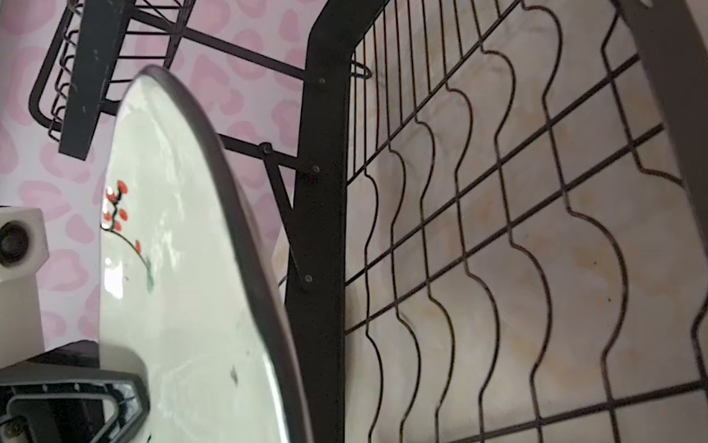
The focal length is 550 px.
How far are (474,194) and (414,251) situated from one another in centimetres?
5.9

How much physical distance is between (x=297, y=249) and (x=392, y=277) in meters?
0.085

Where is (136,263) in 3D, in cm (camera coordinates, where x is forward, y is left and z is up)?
(18.4, 7.6, -1.3)

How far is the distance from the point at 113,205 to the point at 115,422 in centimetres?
8.4

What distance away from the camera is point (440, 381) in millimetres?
314

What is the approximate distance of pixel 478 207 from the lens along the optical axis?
31.9cm

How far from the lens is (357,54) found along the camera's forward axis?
54.5 cm

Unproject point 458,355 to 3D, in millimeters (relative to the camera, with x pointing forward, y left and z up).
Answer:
(307, -54, -67)

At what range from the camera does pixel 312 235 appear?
43.8cm

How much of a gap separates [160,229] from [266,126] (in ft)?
1.951

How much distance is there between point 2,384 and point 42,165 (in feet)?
1.645

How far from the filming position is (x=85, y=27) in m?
0.260

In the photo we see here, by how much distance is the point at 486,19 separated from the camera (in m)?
0.361

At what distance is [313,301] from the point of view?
1.362 feet

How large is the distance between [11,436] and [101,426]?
4.0 cm

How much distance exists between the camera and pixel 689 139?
0.579ft

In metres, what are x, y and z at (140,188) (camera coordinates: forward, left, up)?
(0.172, 0.070, 0.010)

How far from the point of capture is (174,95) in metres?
0.135
